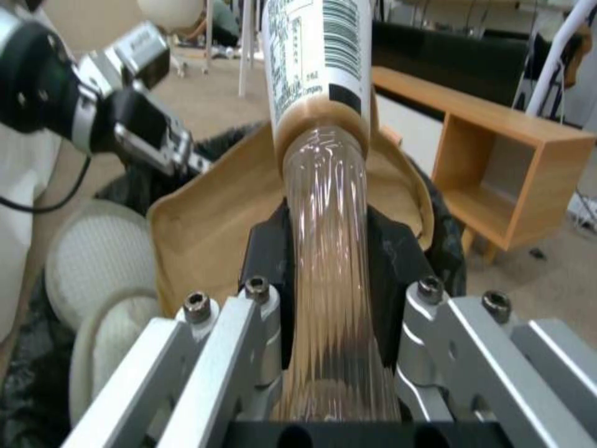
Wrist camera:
What distance is the surface at (451, 44) from the camera at (inches)? Return JSON. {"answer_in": 52.9}
Say the depth of the surface at (524, 23). [inches] Return JSON. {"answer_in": 84.1}
Is the paper bag at pixel (205, 231) nearer to the camera than the surface at (503, 152), or the other way round? Return JSON. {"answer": "paper bag at pixel (205, 231)"}
The surface at (112, 145) vs the surface at (166, 277): is the first one nearer the camera? Return JSON. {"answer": false}
What is the depth value of the surface at (33, 261) (inches)? Return JSON. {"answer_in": 32.0}
how far apart the surface at (524, 23) and the paper bag at pixel (205, 231)
[inches] Return JSON. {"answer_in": 108.6}
Find the depth of the surface at (102, 286). [inches] Return JSON. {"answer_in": 7.4}
